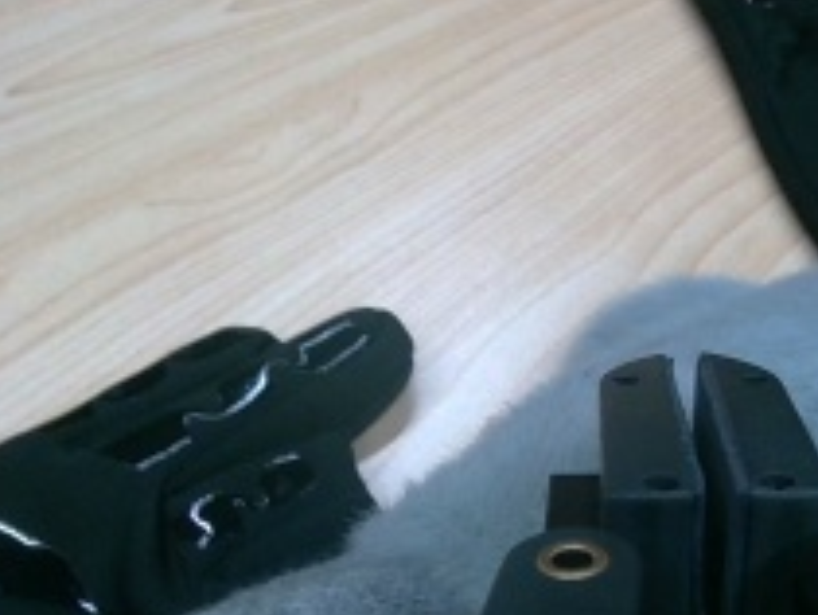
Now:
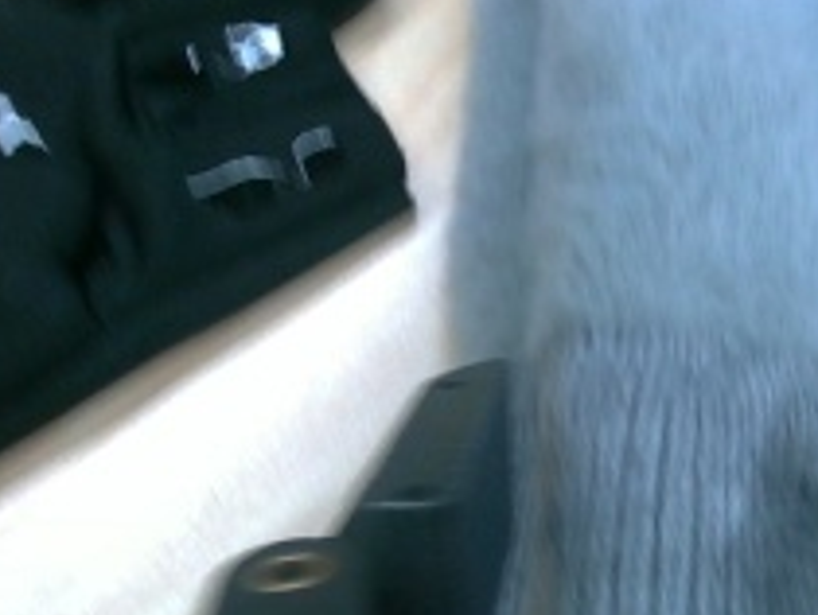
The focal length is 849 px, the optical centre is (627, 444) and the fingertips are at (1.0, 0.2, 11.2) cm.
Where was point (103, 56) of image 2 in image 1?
[145, 503]
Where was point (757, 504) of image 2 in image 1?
out of view
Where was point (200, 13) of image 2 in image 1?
[238, 451]
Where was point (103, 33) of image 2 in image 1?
[147, 481]
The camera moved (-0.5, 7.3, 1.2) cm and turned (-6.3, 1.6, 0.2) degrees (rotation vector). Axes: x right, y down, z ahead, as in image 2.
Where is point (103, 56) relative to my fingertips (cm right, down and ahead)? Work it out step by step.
Same point in image 1: (145, 503)
Lens distortion: small
Corrected for the turn = (145, 503) rotated by (6.3, -1.6, -0.2) degrees = (114, 411)
Disparity in y = 411 - 56 = 355 px
Pixels from centre = 411 - 444 = -33 px
Depth = (focal length * move down - pixels from centre * move ahead) / disparity = (849 * 7.3 - (-33) * 1.2) / 355 = (6197.7 - (-39.6)) / 355 = 6237.3 / 355 = 17.6 cm
Right of the camera: about -11.0 cm
Down from the camera: about -8.2 cm
From the fingertips = (right, down, depth) - fingertips = (-11.0, -8.2, 17.6) - (1.0, 0.2, 11.2) = (-12.0, -8.4, 6.4) cm
Between the fingers? no
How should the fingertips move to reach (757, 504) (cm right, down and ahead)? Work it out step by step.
Same point in image 1: out of view, so can't triangulate
Estimated depth: about 12.4 cm
Right of the camera = (x - centre x) * depth / focal length = (757 - 627) * 12.4 / 849 = 1.9 cm
Down from the camera = (y - centre y) * depth / focal length = (504 - 444) * 12.4 / 849 = 0.9 cm
From the fingertips = (right, down, depth) - fingertips = (1.9, 0.9, 12.4) - (1.0, 0.2, 11.2) = (0.9, 0.7, 1.2) cm
Between the fingers? maybe
